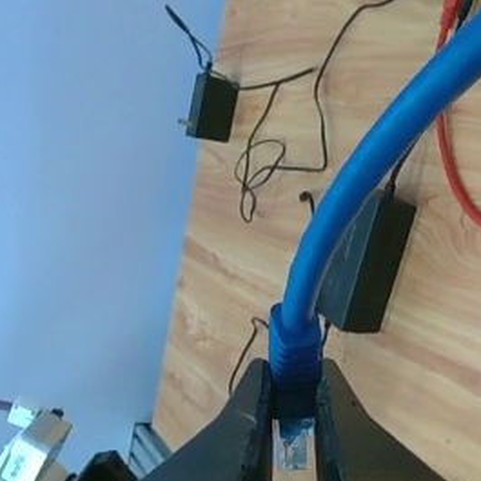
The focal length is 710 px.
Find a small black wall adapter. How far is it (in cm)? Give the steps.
Position in the image: (367, 262)
Edges: (343, 331), (388, 195)
Apparent span = sqrt((388 - 343)**2 + (331 - 195)**2) = 143 px
Actual span ~ 10.8 cm
Depth = focal length * actual span / apparent span = 710 * 10.8 / 143 = 53.6 cm
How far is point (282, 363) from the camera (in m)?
0.134
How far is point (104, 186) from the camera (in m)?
0.918
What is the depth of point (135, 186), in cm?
93.6
